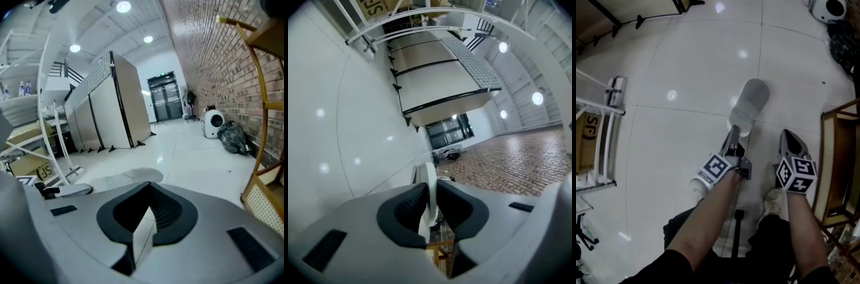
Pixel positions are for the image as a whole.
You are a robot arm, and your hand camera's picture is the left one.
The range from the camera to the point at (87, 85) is 148.0 cm.
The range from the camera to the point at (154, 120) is 559.2 cm.
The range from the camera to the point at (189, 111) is 344.4 cm.
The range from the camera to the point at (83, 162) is 135.5 cm.
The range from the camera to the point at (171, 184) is 50.5 cm.
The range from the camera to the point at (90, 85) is 142.3 cm.
